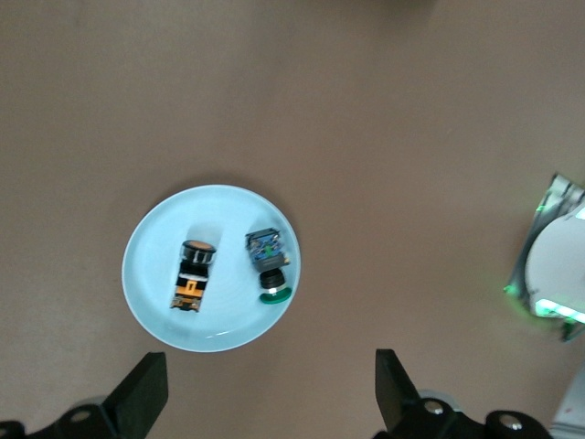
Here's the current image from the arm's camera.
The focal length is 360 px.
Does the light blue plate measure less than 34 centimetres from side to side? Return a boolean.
true
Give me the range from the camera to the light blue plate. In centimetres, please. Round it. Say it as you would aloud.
thirty-eight centimetres
